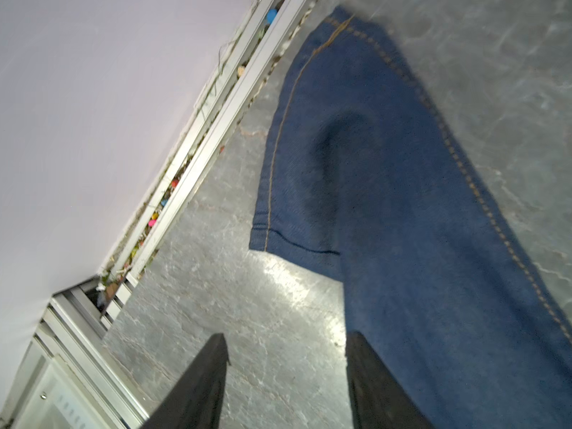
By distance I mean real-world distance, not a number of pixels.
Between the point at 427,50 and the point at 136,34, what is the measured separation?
181mm

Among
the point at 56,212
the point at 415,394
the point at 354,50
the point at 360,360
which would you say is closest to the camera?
the point at 360,360

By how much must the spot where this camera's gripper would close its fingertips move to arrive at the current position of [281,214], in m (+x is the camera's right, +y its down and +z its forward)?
(0.000, -0.050, 0.075)

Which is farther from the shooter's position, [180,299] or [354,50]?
[180,299]

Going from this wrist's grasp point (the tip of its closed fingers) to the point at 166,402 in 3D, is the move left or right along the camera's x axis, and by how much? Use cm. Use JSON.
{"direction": "left", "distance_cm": 2.8}

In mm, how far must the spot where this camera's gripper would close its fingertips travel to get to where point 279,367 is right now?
129

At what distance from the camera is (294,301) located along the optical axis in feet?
0.62

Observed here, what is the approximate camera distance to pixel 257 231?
0.18m

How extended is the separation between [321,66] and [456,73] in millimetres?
74

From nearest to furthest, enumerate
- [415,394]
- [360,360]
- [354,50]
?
[360,360] → [354,50] → [415,394]

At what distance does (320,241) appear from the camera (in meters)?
0.17

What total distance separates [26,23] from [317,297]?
22.1cm

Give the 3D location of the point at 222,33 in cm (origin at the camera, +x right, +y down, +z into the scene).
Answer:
(-5.5, -14.6, 20.5)

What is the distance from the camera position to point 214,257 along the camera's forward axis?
204 mm

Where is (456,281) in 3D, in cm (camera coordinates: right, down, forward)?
(10.3, 3.8, 14.9)

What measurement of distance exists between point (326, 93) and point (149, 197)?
23.1 centimetres

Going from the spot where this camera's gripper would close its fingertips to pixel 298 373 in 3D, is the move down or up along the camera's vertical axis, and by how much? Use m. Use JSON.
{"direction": "down", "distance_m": 0.072}

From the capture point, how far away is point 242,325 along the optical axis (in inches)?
8.16

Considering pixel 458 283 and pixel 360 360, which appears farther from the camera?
pixel 458 283

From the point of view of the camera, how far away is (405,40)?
13.9 cm

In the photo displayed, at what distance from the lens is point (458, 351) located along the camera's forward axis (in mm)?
155

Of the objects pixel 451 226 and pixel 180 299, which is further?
pixel 180 299

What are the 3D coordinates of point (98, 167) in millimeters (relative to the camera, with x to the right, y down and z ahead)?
(-162, -38, 204)

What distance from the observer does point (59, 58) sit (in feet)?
0.44

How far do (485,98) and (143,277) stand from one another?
293 millimetres

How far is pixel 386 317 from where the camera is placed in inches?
6.46

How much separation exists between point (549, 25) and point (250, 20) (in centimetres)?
19.8
